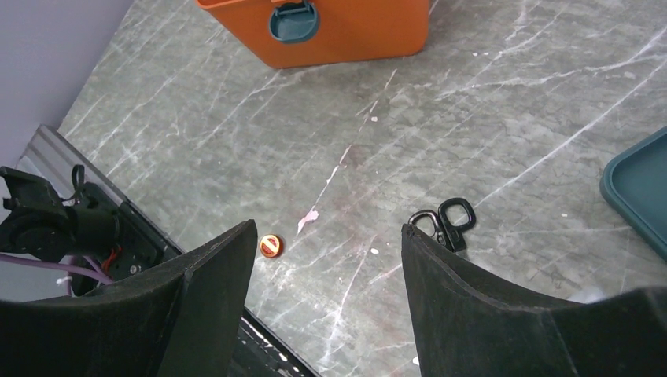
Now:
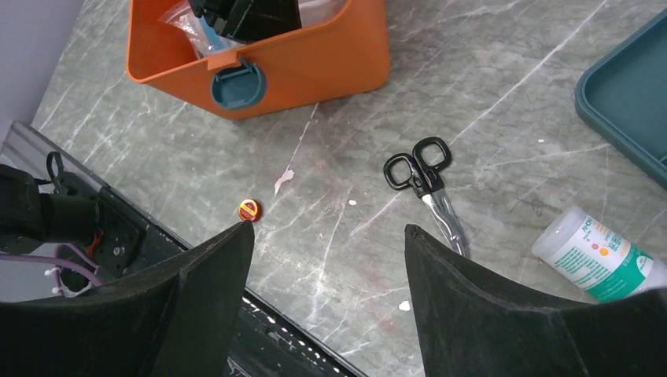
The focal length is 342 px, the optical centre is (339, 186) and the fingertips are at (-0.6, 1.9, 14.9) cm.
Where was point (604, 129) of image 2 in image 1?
[625, 214]
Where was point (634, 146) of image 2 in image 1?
[653, 233]
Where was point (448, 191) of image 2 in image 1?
[470, 252]
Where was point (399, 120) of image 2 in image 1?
[426, 177]
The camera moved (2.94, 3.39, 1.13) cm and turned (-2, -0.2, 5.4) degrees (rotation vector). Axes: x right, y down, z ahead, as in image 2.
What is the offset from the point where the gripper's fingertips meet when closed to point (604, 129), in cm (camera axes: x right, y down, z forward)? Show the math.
In image 1: (625, 214)
Lens distortion: small
With the camera's turn undone = (625, 214) rotated by (2, 0.2, -5.4) degrees = (628, 175)
Parallax in y = 175 − 129 = 46 px
Pixels from centre = 175 − 186 = -11 px
Depth = (focal length × move down − pixels from centre × move ahead) / parallax = (342 × 3.39 − (-11) × 1.13) / 46 = (1159.38 − (-12.43)) / 46 = 1171.81 / 46 = 25.5 cm
Right of the camera ≈ 20.0 cm
Down from the camera ≈ -4.3 cm
Offset = (right, down, depth) − fingertips = (20.0, -4.3, 25.5) − (-0.6, 1.9, 14.9) = (20.6, -6.2, 10.6) cm
Would closing now pinch that exact spot? no
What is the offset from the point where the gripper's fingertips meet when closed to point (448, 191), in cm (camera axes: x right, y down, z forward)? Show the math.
In image 1: (470, 252)
Lens distortion: small
With the camera's turn undone = (470, 252) rotated by (2, 0.2, -5.4) degrees = (476, 227)
Parallax in y = 227 − 191 = 36 px
Pixels from centre = 227 − 186 = 41 px
Depth = (focal length × move down − pixels from centre × move ahead) / parallax = (342 × 3.39 − 41 × 1.13) / 36 = (1159.38 − 46.33) / 36 = 1113.05 / 36 = 30.9 cm
Right of the camera = (x − centre x) × depth / focal length = (448 − 339) × 30.9 / 342 = 9.8 cm
Down from the camera = (y − centre y) × depth / focal length = (191 − 186) × 30.9 / 342 = 0.5 cm
Offset = (right, down, depth) − fingertips = (9.8, 0.5, 30.9) − (-0.6, 1.9, 14.9) = (10.4, -1.4, 16.0) cm
Would closing now pinch that exact spot? no
